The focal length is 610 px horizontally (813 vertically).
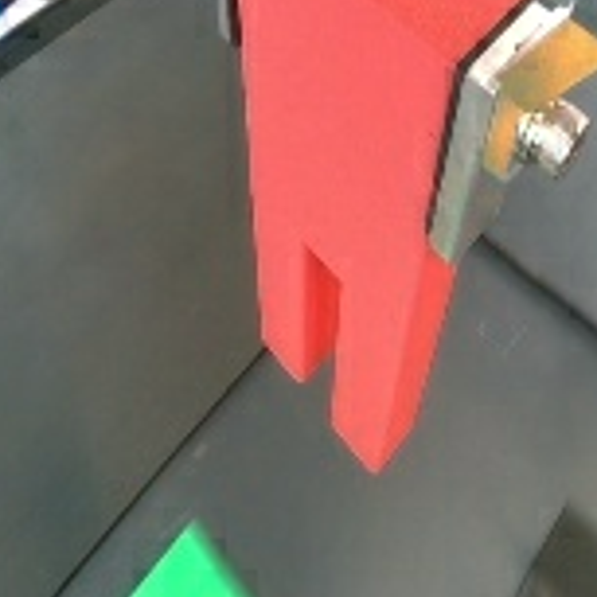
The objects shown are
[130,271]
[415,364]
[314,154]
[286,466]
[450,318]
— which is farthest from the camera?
[450,318]

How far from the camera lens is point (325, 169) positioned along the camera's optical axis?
16.1 centimetres

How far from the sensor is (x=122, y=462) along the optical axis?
401 mm

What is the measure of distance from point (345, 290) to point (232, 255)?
25.6cm

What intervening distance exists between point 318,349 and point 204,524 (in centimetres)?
19.5

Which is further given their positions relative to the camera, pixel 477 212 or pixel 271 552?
pixel 271 552

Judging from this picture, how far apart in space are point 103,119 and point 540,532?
1.122 feet

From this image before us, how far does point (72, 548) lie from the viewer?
1.273 feet

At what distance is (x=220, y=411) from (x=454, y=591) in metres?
0.178

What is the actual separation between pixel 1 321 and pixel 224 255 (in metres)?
0.144

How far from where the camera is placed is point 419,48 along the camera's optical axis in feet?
0.373

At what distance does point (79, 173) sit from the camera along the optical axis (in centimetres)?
37.6

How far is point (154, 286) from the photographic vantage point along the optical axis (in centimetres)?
40.5

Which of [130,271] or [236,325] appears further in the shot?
[236,325]

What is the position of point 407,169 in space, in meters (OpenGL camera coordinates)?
(0.024, 0.022, -0.135)

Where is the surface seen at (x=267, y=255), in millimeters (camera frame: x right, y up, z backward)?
(-11, 12, -218)

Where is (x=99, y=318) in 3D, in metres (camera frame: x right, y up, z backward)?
(-0.125, -0.009, -0.388)

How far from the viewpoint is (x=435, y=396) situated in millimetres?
441

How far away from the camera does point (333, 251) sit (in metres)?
0.179

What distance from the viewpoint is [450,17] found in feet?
0.376

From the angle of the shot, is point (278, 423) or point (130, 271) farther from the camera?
point (278, 423)

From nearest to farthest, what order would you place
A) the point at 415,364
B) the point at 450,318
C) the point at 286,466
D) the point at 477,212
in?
the point at 477,212 < the point at 415,364 < the point at 286,466 < the point at 450,318

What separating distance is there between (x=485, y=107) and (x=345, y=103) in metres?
0.042
